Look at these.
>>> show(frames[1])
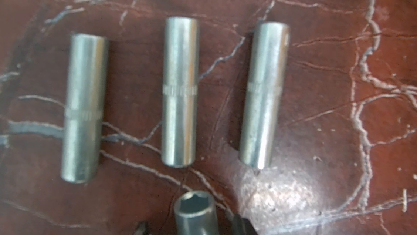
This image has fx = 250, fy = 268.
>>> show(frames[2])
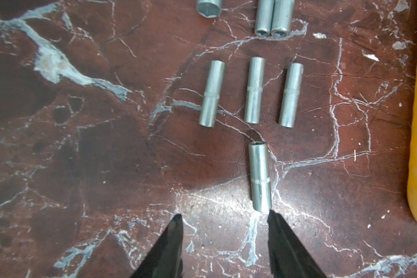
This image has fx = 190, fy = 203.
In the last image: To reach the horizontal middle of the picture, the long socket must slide left.
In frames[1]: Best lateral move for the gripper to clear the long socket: right.
